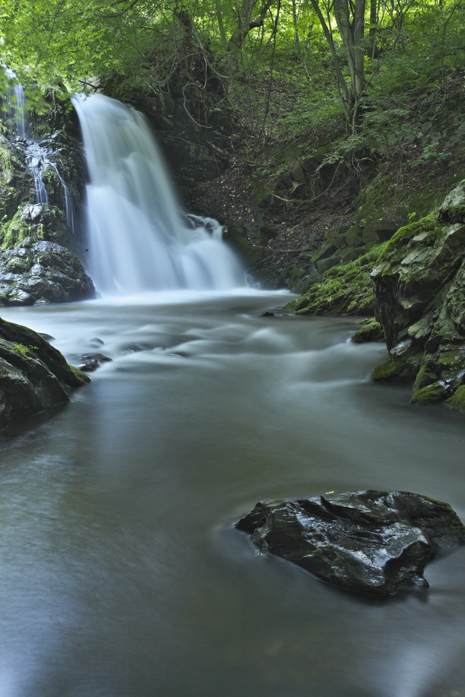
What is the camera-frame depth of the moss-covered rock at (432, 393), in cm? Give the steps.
Opposite edges: (411, 403), (446, 388)
Actual size across the line of sight ≈ 38.5 cm
Apparent size = √((446 − 411)² + (403 − 388)²) = 38 px
Focal length ≈ 490 px
Depth = focal length × actual size ÷ apparent size = 490 × 38.5 ÷ 38 = 496.4 cm
